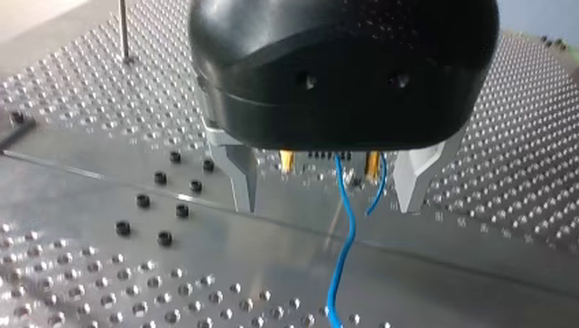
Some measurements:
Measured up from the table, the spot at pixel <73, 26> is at 0mm.
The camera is 231mm above the table.
